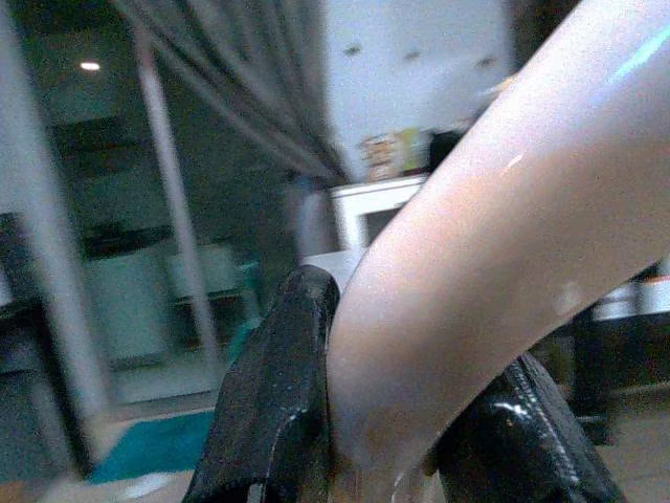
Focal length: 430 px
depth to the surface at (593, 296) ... 61 millimetres
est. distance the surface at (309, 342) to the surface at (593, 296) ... 42 millimetres
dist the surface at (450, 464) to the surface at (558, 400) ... 18 millimetres
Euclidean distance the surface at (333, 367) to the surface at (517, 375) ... 26 millimetres
